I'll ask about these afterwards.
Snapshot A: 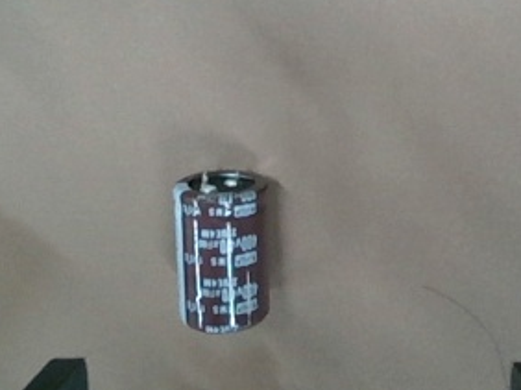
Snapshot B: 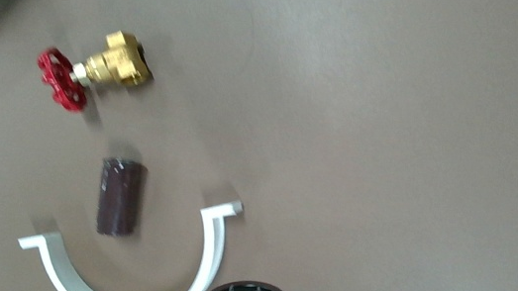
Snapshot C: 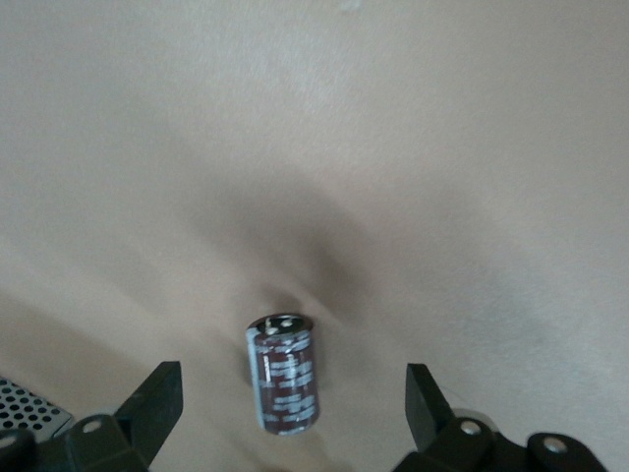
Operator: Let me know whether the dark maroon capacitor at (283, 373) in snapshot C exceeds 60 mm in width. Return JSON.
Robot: {"estimate": false}
